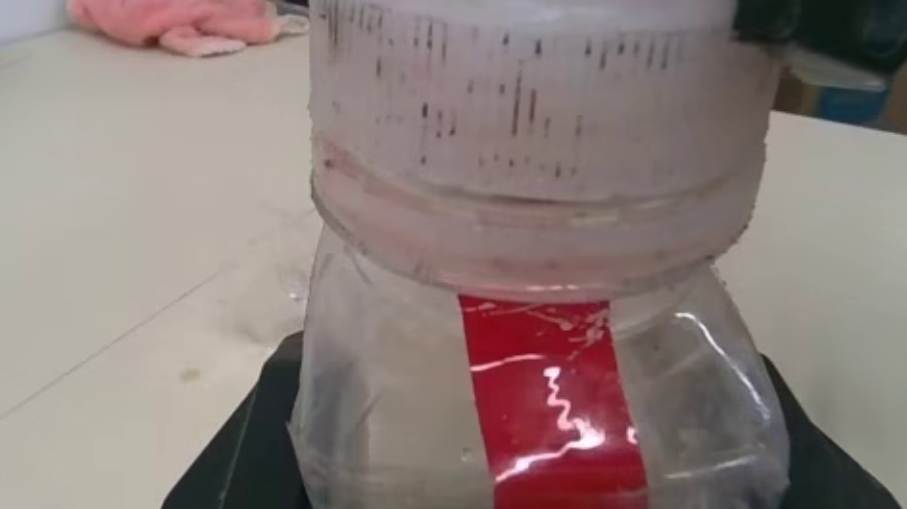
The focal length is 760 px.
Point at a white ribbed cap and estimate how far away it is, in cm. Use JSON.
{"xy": [537, 123], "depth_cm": 5.4}
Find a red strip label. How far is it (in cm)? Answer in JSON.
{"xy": [567, 469], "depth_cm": 5.5}
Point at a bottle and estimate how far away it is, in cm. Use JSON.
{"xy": [540, 436], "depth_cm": 5.6}
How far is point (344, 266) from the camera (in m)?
0.07
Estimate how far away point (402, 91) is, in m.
0.06
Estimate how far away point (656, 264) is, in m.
0.06
